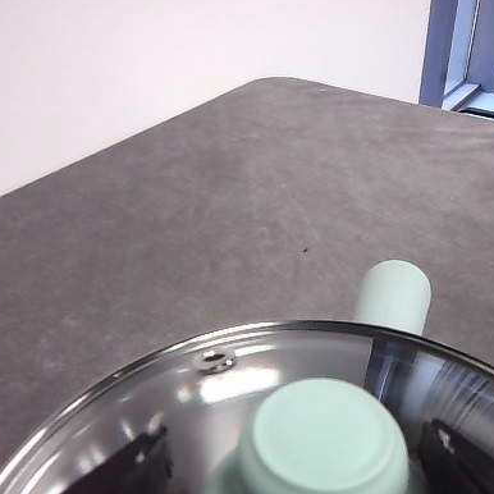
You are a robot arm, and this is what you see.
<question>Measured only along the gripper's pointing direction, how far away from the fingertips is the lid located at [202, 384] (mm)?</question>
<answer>Around 29 mm.</answer>
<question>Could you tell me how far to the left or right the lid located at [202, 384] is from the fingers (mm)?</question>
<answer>Left: 26 mm.</answer>
